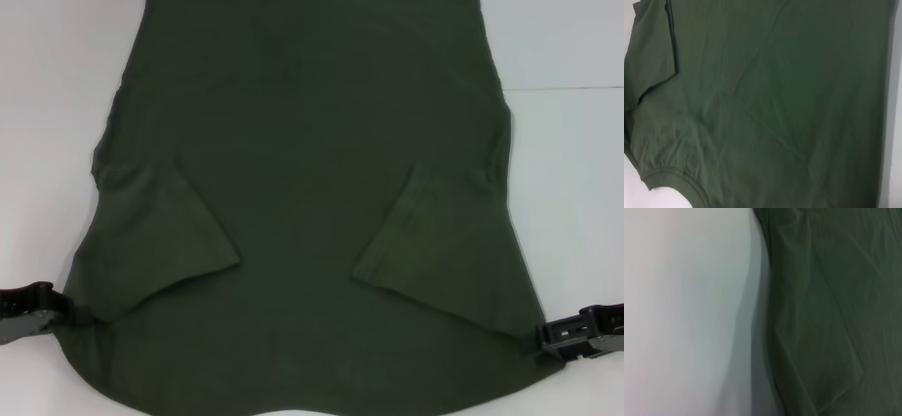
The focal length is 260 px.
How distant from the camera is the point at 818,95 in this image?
225 mm

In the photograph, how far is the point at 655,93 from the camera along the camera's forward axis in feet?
1.378

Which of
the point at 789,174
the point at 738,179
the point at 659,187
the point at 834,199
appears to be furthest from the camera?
the point at 659,187

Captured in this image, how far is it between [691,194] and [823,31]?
0.777 ft

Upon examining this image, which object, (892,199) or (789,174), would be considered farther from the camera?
(789,174)

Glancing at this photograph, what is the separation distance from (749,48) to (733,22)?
0.164 ft

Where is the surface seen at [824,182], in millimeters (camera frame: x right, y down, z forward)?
(46, 62, 209)

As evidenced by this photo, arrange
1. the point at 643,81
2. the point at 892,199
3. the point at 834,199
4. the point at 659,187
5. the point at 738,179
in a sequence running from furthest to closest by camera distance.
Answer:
the point at 643,81 → the point at 659,187 → the point at 738,179 → the point at 834,199 → the point at 892,199

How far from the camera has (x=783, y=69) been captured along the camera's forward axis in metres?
0.255

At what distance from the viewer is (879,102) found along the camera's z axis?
0.191 meters

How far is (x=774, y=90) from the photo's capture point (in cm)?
25.7

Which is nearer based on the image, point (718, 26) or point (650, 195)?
point (718, 26)

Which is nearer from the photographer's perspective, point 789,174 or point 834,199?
point 834,199

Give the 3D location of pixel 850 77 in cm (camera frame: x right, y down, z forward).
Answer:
(6.7, -2.2, 20.9)

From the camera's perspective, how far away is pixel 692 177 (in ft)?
1.051

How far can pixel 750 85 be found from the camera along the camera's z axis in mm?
282

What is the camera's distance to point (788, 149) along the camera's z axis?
23.6 cm

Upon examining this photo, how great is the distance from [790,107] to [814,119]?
2.8 cm

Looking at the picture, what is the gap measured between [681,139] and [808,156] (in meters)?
0.197

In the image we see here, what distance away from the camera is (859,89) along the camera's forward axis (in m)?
0.202

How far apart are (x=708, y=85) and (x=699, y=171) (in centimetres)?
10.6

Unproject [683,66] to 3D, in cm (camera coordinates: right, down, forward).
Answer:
(-11.7, -5.6, 37.9)

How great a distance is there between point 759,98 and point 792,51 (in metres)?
0.058
